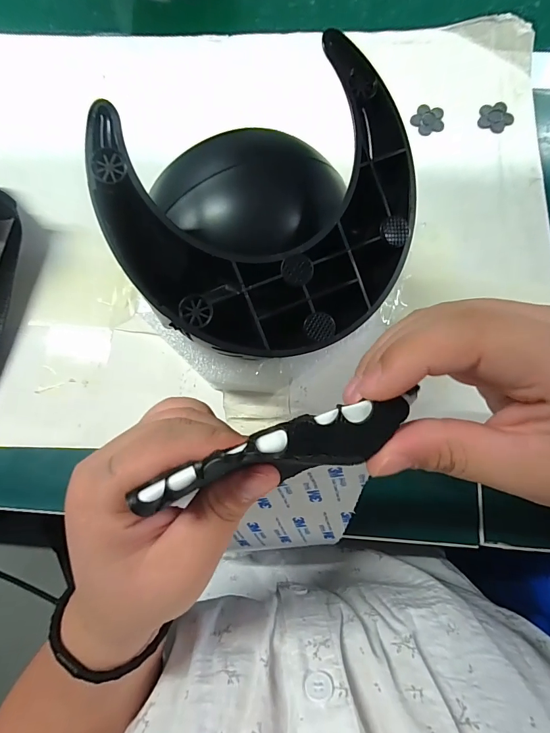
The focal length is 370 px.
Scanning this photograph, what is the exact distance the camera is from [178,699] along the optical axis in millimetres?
182

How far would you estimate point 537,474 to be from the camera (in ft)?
0.395

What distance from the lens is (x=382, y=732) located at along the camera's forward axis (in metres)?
0.159

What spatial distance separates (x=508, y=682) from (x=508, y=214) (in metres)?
0.287

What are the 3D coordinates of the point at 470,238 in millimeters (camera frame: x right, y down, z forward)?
(144, -95, 275)

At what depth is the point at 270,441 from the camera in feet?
0.400

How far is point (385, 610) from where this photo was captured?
20.7 cm

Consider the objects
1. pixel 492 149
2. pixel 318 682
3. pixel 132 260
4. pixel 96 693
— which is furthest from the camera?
pixel 492 149

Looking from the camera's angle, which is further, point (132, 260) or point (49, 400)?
point (49, 400)

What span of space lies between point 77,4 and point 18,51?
0.074 meters

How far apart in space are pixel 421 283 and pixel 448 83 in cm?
17.8

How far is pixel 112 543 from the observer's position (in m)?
0.131

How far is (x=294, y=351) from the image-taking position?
140 millimetres

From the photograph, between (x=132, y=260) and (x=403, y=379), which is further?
(x=132, y=260)

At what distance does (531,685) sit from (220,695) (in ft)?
0.454

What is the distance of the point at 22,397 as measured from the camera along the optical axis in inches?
10.10

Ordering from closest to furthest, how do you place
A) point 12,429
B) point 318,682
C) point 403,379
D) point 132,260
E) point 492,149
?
point 403,379 < point 132,260 < point 318,682 < point 12,429 < point 492,149

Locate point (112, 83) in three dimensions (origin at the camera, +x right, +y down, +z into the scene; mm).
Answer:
(-137, -238, 313)

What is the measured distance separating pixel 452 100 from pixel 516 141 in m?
0.060

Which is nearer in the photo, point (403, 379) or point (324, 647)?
point (403, 379)

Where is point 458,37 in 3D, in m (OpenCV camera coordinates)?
(0.152, -0.273, 0.308)

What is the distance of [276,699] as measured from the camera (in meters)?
0.178

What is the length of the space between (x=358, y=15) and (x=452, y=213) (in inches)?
8.27
